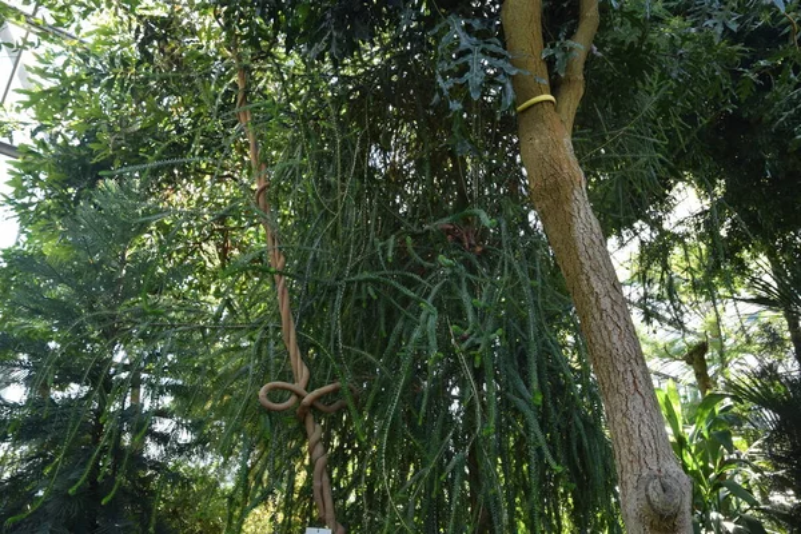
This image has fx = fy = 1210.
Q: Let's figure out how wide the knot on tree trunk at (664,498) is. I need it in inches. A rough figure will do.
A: 4 in
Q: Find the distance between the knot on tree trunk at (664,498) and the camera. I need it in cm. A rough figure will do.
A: 248 cm
